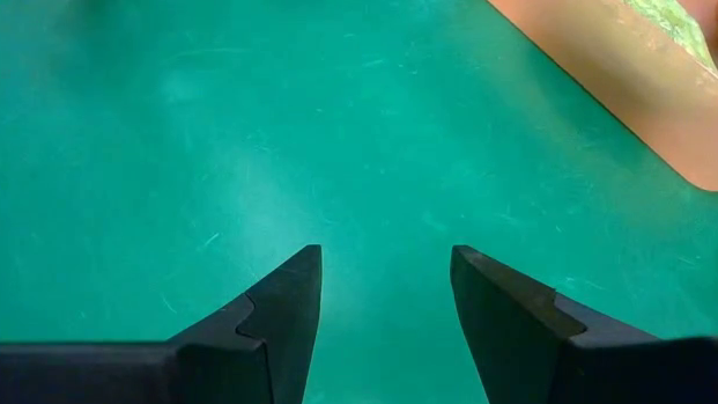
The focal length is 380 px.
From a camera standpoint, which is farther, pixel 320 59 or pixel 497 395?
pixel 320 59

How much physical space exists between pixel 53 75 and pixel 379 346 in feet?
1.073

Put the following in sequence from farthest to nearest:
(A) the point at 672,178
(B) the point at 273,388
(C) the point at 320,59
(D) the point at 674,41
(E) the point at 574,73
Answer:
1. (C) the point at 320,59
2. (E) the point at 574,73
3. (A) the point at 672,178
4. (D) the point at 674,41
5. (B) the point at 273,388

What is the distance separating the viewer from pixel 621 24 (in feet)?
0.639

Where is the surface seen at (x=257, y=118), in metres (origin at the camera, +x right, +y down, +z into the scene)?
(-0.072, -0.059, 0.266)

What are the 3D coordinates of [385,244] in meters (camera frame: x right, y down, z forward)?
(0.016, 0.026, 0.228)

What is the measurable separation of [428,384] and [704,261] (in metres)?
0.169

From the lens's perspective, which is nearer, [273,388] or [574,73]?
[273,388]

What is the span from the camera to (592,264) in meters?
0.213

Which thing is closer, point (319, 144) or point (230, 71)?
point (319, 144)

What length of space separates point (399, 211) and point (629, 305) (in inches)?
5.38

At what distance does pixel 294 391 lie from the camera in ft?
0.253

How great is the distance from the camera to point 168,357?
0.035m

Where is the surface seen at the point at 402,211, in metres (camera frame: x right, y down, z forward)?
(0.027, 0.006, 0.234)

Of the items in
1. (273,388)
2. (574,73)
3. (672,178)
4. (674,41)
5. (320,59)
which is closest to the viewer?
(273,388)

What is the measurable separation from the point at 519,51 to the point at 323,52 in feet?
0.462

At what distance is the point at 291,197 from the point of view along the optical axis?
24.4 centimetres

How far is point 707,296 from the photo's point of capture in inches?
7.94

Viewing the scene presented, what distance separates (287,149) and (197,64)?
108mm

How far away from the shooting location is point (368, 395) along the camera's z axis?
0.203 m

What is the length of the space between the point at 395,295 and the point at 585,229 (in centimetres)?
11.8

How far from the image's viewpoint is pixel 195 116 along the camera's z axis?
27.2 cm

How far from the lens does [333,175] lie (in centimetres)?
24.7
